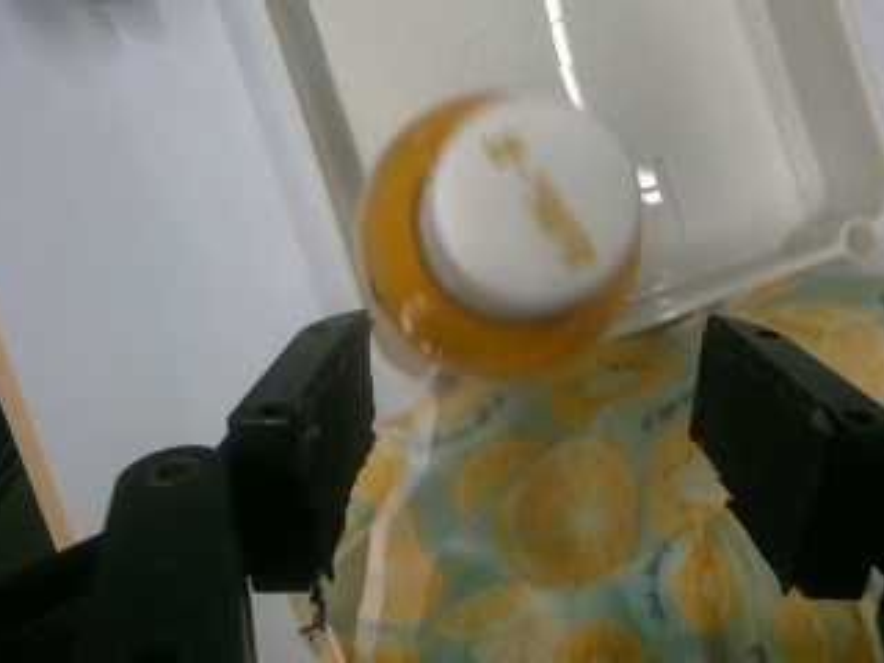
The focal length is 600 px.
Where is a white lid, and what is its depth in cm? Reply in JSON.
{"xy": [529, 194], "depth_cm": 8.4}
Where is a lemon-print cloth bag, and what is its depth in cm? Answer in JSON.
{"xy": [562, 551], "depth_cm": 16.6}
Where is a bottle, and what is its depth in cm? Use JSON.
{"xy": [498, 214], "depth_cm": 8.4}
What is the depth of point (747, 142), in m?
0.250
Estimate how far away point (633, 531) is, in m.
0.178
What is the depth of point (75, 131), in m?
0.237
